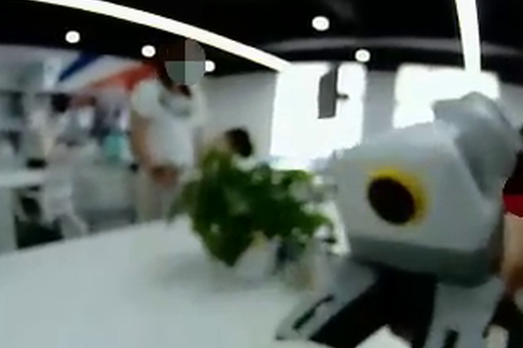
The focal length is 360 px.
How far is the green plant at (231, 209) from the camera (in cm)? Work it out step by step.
Actual span ≈ 33.8 cm
Edge pixels: (178, 196), (319, 231)
Span in the image = √((319 − 178)² + (231 − 196)²) = 145 px
Depth = focal length × actual span / span in the image = 360 × 33.8 / 145 = 83.9 cm
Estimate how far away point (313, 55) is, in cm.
568.7
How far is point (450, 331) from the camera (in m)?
0.13
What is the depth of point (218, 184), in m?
0.79
